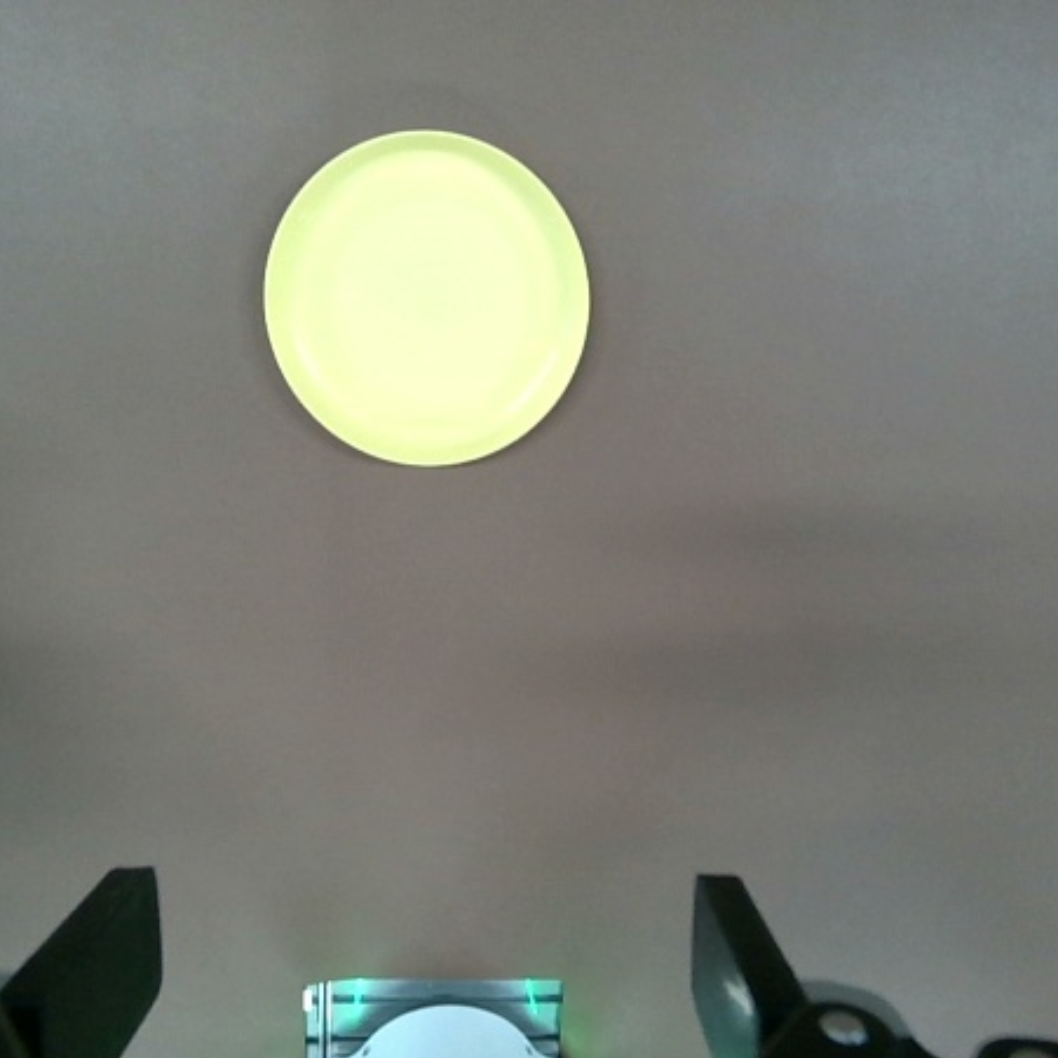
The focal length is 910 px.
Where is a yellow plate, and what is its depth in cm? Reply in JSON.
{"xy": [425, 268], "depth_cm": 52.1}
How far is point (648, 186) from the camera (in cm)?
51.9
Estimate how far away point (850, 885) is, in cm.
67.5
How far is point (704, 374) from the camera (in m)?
0.554
